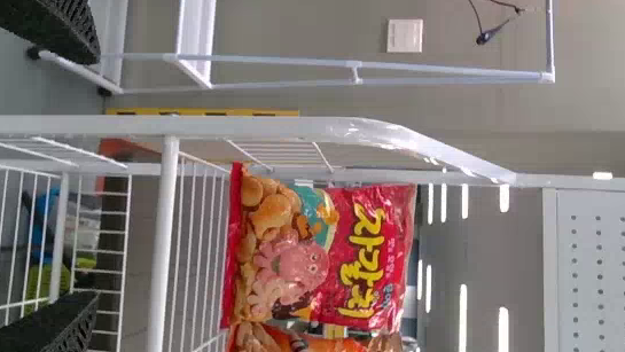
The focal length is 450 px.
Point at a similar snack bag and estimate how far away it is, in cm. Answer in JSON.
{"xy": [319, 255], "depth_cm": 46.7}
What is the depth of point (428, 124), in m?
1.548
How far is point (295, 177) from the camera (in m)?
0.569
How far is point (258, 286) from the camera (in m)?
0.459
